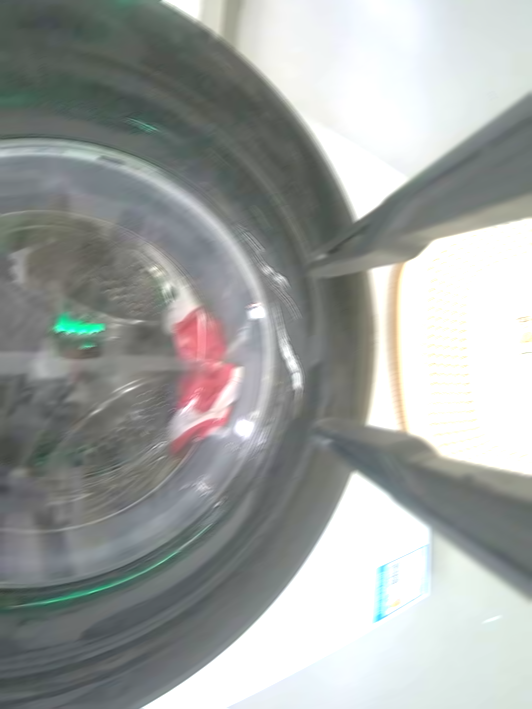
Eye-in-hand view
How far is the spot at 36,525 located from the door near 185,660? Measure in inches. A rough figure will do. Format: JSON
{"estimate_in": 6}
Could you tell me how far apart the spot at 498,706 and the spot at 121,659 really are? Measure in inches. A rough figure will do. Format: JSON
{"estimate_in": 19}
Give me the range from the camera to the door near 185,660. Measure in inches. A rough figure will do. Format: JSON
{"estimate_in": 11}
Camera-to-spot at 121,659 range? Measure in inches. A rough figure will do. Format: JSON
{"estimate_in": 10}
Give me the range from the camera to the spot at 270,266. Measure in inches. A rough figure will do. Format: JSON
{"estimate_in": 13}
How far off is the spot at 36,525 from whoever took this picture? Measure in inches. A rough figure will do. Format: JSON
{"estimate_in": 11}
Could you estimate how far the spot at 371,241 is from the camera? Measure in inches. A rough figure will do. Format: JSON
{"estimate_in": 3}
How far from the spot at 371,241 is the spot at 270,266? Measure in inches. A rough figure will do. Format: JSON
{"estimate_in": 11}
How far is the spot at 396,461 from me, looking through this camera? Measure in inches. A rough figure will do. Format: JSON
{"estimate_in": 3}
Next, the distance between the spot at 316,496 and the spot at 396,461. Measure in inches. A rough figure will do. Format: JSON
{"estimate_in": 12}
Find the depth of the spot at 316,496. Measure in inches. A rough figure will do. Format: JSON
{"estimate_in": 14}
